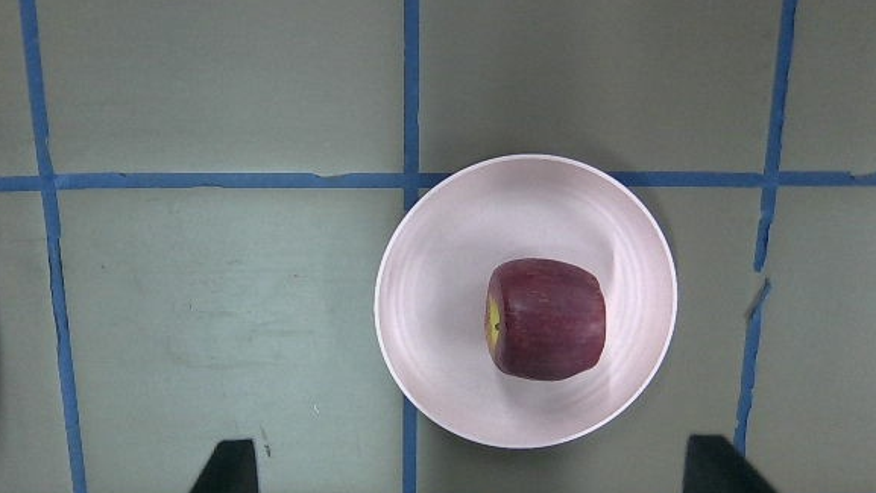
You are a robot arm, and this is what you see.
### How much farther forward along the gripper's pointing direction is the plate located at (515, 207) than the fingertips (m)? Number only.
0.324

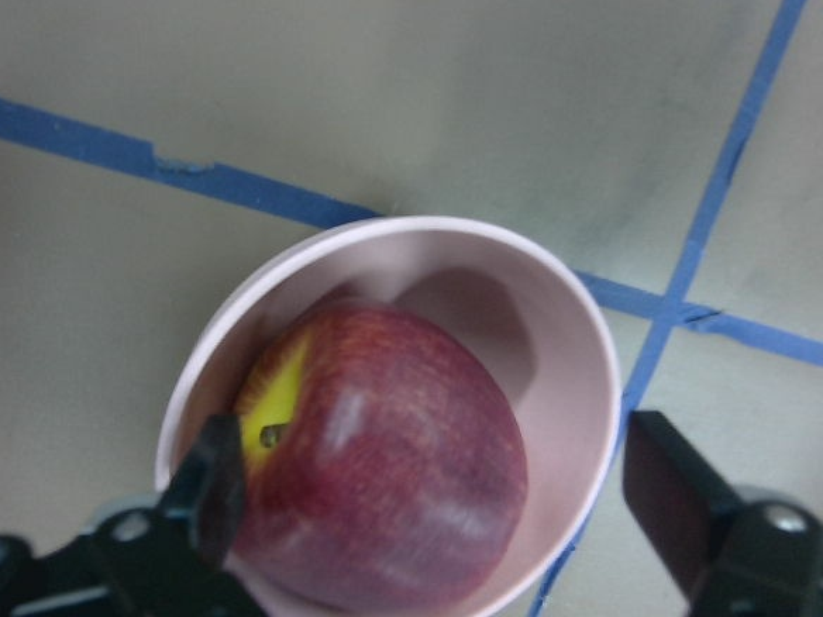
### How much farther forward along the gripper's pointing direction is the bowl located at (479, 279) than the fingertips (m)? Number only.
0.034

